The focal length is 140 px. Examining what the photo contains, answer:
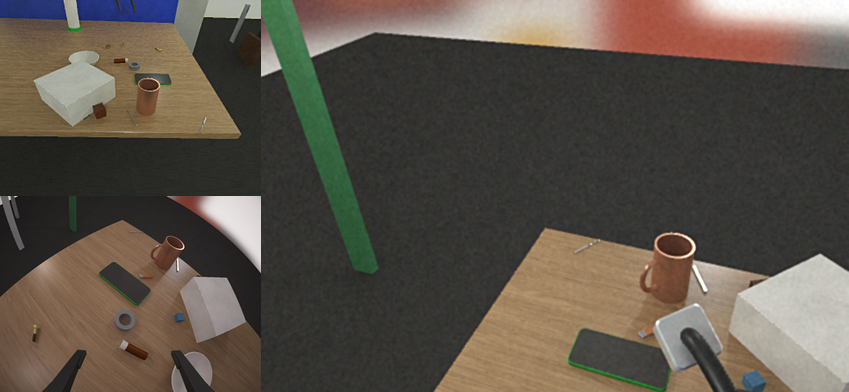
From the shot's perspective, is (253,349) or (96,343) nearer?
(96,343)

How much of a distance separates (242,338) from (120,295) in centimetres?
53.8

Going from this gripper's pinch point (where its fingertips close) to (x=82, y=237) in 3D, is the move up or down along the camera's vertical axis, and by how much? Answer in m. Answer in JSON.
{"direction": "up", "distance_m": 0.865}

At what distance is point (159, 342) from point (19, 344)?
0.372m

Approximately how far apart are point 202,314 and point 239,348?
0.945 ft

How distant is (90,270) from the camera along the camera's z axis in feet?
1.321

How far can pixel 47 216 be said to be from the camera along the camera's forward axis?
185.8cm

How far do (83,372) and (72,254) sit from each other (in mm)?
362

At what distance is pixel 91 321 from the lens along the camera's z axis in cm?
33.0

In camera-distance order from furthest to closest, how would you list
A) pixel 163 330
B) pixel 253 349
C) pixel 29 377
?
pixel 253 349, pixel 163 330, pixel 29 377

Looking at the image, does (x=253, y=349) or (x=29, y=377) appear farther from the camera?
(x=253, y=349)

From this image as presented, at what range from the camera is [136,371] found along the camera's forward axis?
0.960 ft

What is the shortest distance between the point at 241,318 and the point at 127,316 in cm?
38.1

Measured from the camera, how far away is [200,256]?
2210mm

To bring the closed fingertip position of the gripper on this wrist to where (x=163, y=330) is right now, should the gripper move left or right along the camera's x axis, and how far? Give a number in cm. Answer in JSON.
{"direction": "right", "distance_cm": 9.3}

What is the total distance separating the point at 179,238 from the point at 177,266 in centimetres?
219.9

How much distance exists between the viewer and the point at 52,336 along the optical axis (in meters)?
0.284

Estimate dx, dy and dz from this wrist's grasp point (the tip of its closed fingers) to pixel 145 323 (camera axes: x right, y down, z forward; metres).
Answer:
(0.042, 0.029, 0.255)

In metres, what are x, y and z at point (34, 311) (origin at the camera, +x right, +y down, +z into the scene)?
(-0.257, 0.048, 0.299)

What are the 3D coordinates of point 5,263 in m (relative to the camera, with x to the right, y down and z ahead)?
(-1.678, -0.402, 1.240)

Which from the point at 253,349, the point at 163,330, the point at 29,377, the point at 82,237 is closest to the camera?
the point at 29,377

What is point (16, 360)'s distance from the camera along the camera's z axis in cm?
22.4

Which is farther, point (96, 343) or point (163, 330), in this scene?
point (163, 330)

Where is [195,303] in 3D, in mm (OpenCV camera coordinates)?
(194, 27, 372)

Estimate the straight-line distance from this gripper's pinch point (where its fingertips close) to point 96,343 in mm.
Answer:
225

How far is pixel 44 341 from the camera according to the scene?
0.891ft

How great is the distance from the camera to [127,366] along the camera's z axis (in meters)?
0.295
